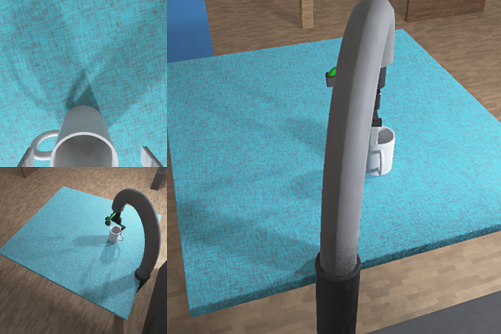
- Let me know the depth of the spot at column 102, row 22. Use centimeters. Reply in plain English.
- It's about 22.0 cm away.
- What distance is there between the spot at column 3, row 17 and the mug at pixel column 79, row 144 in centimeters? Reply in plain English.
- roughly 24.9 cm
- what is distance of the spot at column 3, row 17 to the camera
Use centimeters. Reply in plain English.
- 21.7 cm, roughly.
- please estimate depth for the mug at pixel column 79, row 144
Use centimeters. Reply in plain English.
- Its depth is about 24.5 cm.
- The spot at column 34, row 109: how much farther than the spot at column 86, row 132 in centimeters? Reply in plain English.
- The spot at column 34, row 109 is farther by 9.3 cm.
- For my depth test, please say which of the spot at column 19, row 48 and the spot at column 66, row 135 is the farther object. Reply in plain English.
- The spot at column 19, row 48 is the farther one.
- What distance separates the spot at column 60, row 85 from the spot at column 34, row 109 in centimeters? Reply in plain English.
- It comes to 6.3 cm.
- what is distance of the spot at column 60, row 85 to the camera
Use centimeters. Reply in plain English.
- 23.3 cm.
